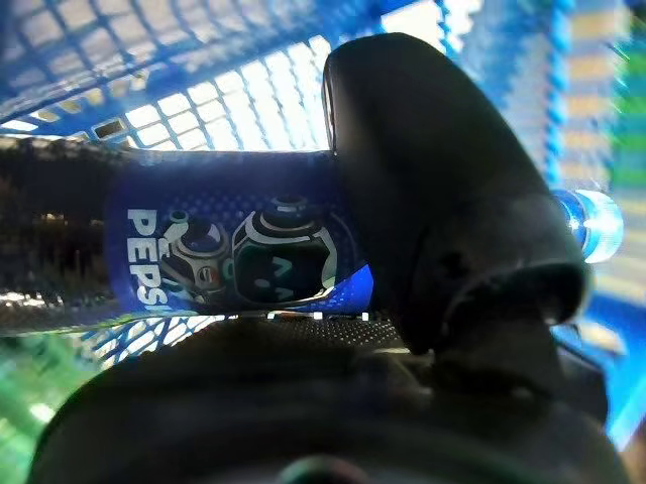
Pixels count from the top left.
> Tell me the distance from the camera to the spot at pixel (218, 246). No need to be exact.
Approx. 90 mm.
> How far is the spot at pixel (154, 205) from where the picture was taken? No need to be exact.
Approx. 89 mm.
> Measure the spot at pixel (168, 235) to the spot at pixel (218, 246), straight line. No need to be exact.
Approx. 15 mm.
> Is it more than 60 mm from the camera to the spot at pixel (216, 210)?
Yes.
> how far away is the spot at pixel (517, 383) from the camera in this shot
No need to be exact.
Approx. 48 mm.
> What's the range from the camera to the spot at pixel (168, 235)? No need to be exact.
Approx. 89 mm.
